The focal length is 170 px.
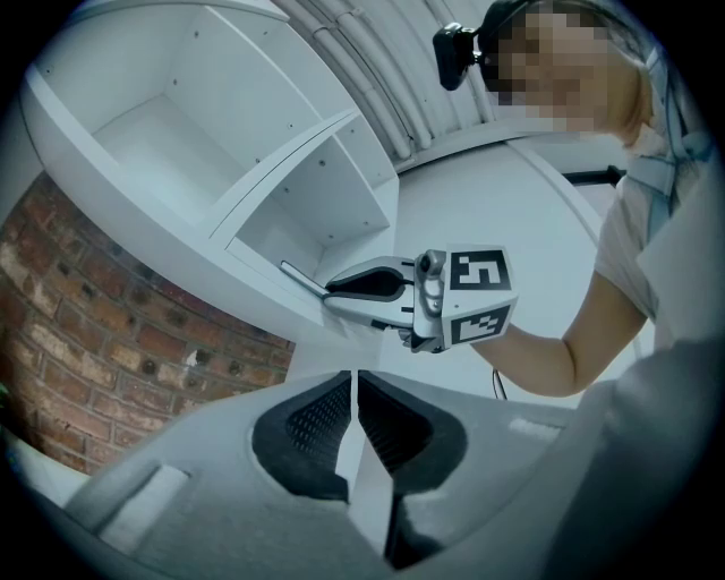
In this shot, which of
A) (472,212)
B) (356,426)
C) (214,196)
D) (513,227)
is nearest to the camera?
(356,426)

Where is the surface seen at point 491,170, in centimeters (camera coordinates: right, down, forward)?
(83.5, -74.9, 80.0)

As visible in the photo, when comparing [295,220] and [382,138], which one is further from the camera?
[382,138]

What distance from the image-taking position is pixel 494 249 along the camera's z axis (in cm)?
13.9

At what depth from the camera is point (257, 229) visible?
0.371m

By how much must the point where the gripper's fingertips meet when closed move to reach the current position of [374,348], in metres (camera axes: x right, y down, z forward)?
(0.018, 0.054, 0.182)

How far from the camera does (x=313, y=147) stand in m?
0.216

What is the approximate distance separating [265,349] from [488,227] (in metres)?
0.983

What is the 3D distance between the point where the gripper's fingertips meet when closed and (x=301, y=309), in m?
0.102

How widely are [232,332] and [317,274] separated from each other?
28.0 centimetres

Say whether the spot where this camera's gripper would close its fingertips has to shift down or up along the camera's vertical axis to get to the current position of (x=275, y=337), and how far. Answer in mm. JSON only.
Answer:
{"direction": "down", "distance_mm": 85}

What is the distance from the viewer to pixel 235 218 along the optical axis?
0.126 m

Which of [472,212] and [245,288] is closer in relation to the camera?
[245,288]

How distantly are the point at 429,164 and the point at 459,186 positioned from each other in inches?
19.58

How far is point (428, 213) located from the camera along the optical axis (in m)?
0.903

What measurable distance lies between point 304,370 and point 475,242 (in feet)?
2.631

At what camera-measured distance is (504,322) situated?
127mm

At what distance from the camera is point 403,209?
1.041m

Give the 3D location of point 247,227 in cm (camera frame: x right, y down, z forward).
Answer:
(-26.5, -14.4, 34.9)

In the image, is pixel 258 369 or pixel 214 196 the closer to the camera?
pixel 214 196

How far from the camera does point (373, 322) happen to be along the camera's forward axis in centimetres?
18.1

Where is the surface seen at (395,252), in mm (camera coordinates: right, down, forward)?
(192, -190, 884)

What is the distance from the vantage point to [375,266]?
0.206 m

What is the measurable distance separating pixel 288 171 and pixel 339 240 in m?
0.345

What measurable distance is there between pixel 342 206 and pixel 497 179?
39.82 inches

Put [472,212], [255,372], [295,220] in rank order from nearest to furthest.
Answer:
[255,372] < [295,220] < [472,212]

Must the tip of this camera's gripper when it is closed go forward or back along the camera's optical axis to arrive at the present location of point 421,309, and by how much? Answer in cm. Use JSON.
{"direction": "forward", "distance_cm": 5.4}
